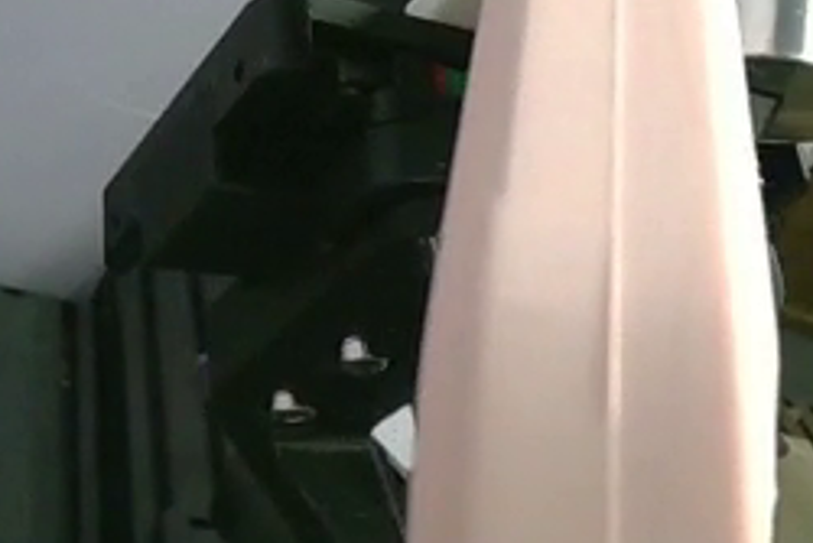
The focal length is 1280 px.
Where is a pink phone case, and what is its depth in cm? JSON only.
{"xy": [593, 486], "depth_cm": 6.2}
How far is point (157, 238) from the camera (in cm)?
18.3
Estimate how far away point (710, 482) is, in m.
0.062
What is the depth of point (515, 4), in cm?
7.8
